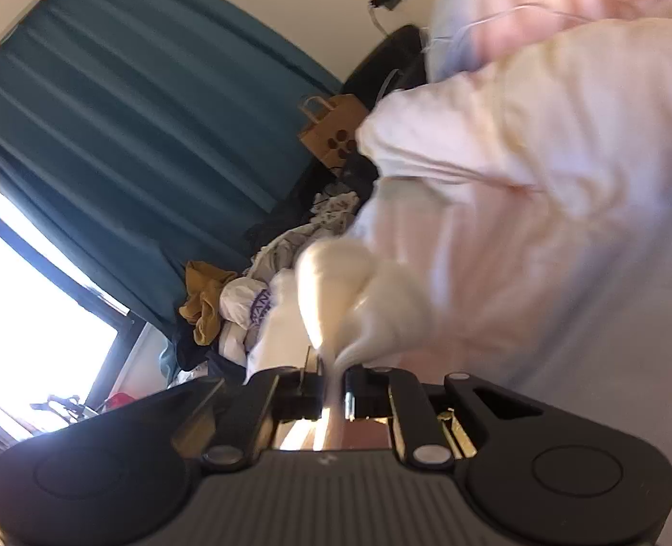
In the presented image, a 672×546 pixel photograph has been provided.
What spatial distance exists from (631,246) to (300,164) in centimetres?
155.5

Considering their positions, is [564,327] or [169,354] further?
[169,354]

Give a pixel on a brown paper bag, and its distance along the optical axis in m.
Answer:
[330,129], 1.362 m

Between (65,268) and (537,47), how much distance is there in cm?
186.6

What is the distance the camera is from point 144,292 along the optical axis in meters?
1.249

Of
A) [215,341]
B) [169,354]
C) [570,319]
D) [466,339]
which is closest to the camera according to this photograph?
[570,319]

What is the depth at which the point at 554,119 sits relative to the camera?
23.3cm

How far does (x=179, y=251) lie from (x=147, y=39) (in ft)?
3.589

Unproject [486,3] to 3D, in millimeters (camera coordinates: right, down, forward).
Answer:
(207, -365, 350)

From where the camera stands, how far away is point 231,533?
0.039m

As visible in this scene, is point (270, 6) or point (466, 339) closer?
point (466, 339)

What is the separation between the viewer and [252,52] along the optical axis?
4.960ft

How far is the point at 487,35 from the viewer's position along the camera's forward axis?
38.3 centimetres

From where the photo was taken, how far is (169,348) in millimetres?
1241

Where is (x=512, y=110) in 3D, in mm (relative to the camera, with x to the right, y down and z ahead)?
(163, -148, 276)

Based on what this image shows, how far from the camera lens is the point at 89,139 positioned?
121.2 cm

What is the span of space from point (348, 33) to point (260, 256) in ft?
3.542

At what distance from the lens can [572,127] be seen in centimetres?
21.8
